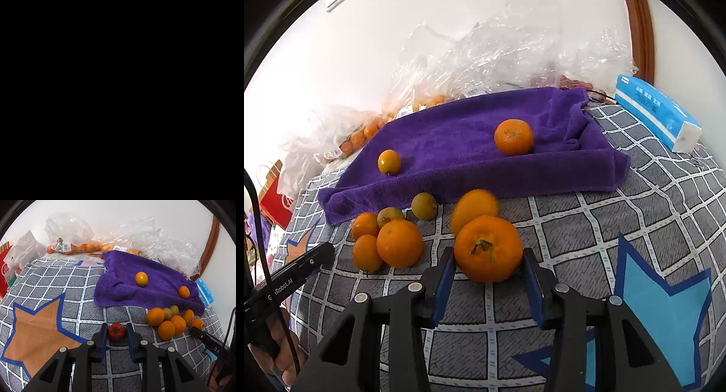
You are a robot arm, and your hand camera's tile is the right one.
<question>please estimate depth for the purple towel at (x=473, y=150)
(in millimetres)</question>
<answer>Approx. 219 mm.</answer>
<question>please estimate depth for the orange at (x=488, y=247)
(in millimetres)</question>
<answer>Approx. 100 mm.</answer>
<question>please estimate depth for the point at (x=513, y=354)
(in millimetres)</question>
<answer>Approx. 82 mm.</answer>
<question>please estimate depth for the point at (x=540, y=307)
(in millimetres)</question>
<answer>Approx. 68 mm.</answer>
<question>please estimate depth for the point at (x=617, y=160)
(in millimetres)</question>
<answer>Approx. 150 mm.</answer>
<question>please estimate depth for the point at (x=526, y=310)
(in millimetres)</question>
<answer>Approx. 101 mm.</answer>
